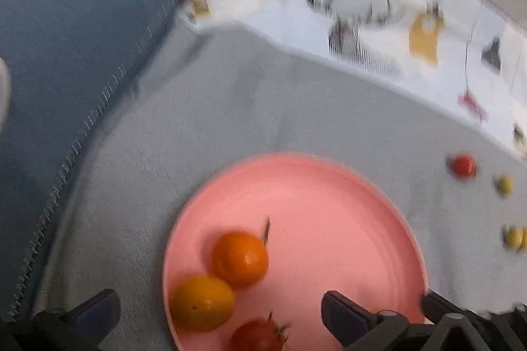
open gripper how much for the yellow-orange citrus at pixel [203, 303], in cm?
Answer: 4.0 cm
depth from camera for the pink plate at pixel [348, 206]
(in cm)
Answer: 24.4 cm
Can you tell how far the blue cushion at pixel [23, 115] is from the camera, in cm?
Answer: 14.1 cm
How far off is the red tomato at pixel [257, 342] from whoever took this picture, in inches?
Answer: 6.9 in
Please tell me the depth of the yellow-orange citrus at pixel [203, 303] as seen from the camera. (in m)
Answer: 0.174 m
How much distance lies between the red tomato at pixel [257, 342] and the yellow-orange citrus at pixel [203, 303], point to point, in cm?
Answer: 4.2 cm
